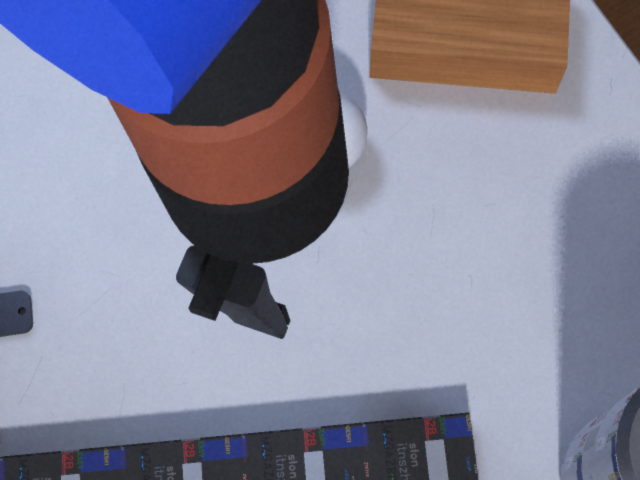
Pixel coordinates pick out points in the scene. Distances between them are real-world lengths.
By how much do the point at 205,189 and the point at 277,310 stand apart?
11.8 cm

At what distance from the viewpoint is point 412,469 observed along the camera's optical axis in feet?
1.741

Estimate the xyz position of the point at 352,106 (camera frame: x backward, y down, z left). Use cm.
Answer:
(-56.2, -6.5, -1.6)

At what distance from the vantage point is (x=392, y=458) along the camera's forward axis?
532mm

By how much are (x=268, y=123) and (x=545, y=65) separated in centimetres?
32.8

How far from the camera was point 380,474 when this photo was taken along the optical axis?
530mm

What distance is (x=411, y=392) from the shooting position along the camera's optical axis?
1.828 feet

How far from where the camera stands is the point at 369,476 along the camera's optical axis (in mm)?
530

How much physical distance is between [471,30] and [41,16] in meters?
0.391

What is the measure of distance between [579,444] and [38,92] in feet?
1.064

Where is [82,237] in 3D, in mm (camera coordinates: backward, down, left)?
(-583, -1, 119)

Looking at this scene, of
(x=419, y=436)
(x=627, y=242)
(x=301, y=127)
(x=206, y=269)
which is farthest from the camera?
(x=627, y=242)

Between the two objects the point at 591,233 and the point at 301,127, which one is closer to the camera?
the point at 301,127

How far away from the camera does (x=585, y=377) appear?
21.96 inches

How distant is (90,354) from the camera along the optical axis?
565 mm

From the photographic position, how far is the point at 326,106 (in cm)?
29.6

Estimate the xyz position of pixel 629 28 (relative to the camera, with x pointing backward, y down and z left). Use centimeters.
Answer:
(-161.8, -29.4, -43.1)

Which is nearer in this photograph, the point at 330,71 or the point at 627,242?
the point at 330,71

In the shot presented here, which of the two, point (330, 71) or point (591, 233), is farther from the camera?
point (591, 233)

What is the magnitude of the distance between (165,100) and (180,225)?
0.143 metres

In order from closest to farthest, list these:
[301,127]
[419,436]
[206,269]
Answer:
1. [301,127]
2. [206,269]
3. [419,436]

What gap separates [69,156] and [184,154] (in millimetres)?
329

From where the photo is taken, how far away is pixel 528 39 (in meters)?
0.575
